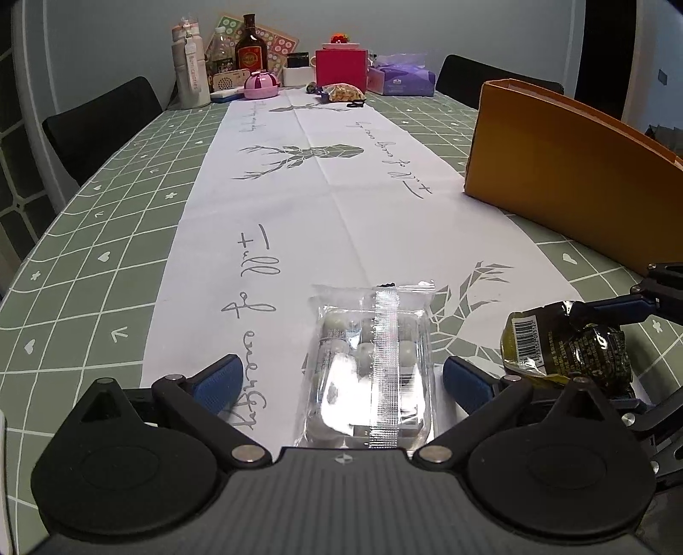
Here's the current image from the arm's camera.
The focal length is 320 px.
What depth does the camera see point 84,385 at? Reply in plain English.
0.133 metres.
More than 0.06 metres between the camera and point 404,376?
yes
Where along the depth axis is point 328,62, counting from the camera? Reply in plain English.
Depth: 0.598 metres.
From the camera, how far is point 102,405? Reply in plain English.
I'd say 0.068 metres.
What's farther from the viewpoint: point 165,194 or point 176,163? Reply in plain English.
Point 176,163 lies farther out.
